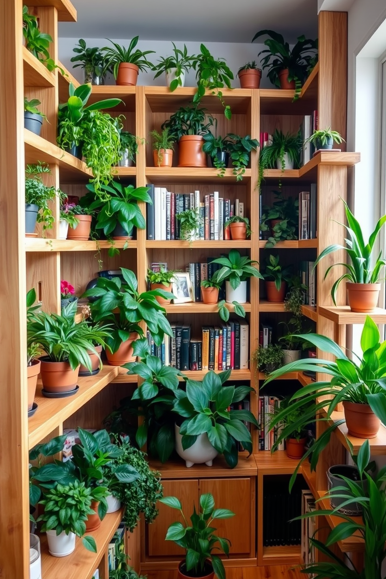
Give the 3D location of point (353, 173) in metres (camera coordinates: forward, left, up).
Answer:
(2.23, -0.76, 0.55)

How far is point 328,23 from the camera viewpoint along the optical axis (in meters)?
2.29

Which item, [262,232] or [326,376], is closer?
[326,376]

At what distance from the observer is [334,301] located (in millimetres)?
2047

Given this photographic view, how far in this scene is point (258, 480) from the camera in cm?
255

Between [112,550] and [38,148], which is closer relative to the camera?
[38,148]

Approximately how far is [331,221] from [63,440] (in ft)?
5.04

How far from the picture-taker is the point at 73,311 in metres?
1.91

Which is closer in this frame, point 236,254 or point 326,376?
point 326,376

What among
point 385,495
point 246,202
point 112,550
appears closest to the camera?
point 385,495

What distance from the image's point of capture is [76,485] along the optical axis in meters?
1.66

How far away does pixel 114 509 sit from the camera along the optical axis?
6.63ft

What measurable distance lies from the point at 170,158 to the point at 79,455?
1.69 m

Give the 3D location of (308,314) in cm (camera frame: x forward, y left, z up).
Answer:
(243, -60, -13)

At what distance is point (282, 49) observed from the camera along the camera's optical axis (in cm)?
259

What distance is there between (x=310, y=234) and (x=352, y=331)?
0.56 metres

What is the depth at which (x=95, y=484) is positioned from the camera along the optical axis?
187 cm

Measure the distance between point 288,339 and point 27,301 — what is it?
1.54 meters

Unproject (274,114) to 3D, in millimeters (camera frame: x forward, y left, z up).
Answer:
(2951, -514, 1104)

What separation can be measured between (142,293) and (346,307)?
1.00m

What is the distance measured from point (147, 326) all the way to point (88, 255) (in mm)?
828

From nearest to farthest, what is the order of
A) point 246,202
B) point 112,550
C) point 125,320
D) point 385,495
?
point 385,495 → point 112,550 → point 125,320 → point 246,202

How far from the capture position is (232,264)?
2652mm
